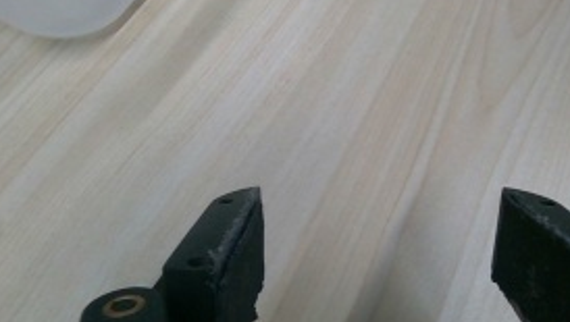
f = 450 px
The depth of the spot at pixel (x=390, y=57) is 16.5 cm.
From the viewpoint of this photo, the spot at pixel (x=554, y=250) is 7.4 cm away.
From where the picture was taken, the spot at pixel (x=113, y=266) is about 13.1 cm away.
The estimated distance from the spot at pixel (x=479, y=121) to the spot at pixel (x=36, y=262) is 14.4 cm.
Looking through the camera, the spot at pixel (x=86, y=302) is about 12.6 cm away.
